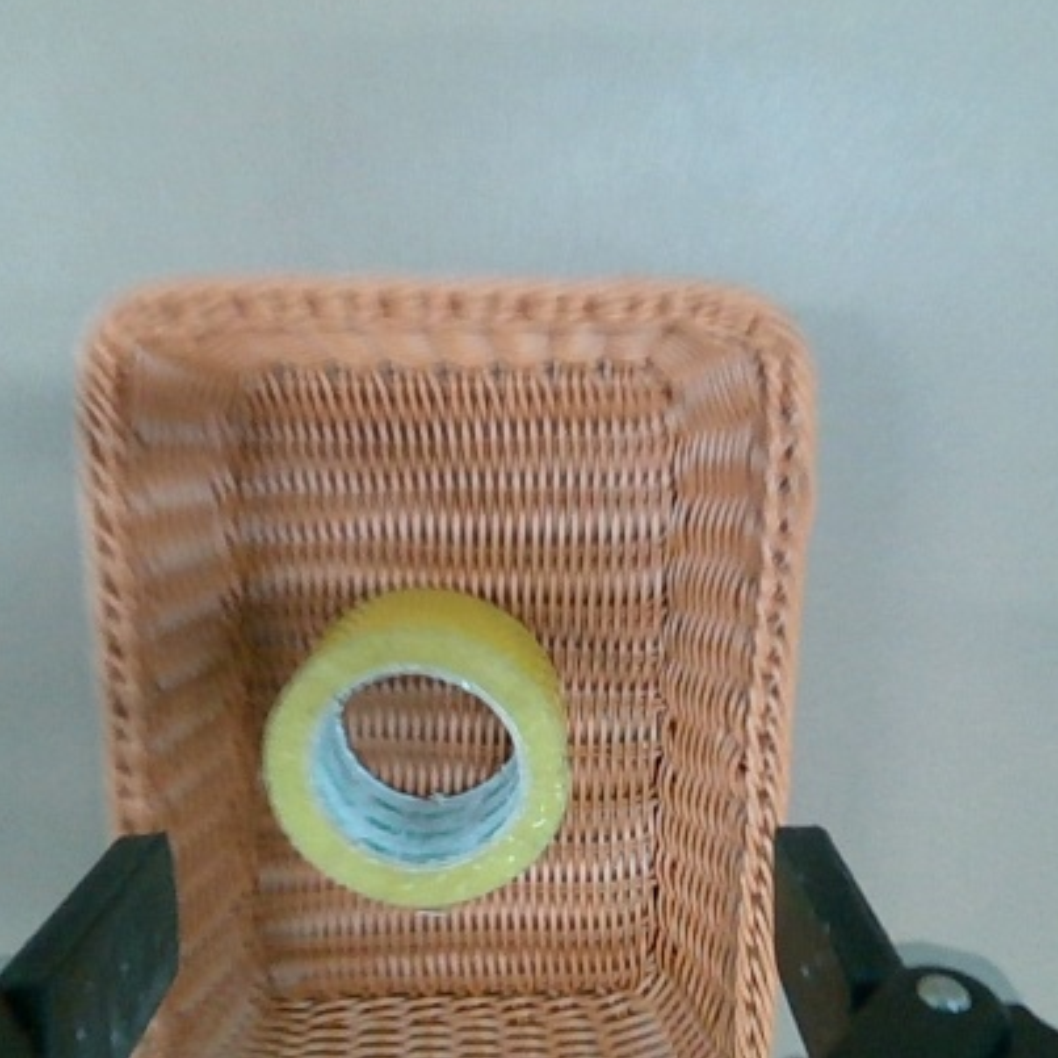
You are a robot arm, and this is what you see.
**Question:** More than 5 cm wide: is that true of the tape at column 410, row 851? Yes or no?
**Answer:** Yes

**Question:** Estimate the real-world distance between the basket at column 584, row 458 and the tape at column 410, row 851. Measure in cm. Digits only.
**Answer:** 16.5

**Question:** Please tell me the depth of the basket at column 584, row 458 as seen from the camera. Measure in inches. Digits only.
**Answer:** 15.3

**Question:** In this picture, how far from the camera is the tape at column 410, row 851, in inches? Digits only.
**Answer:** 15.3

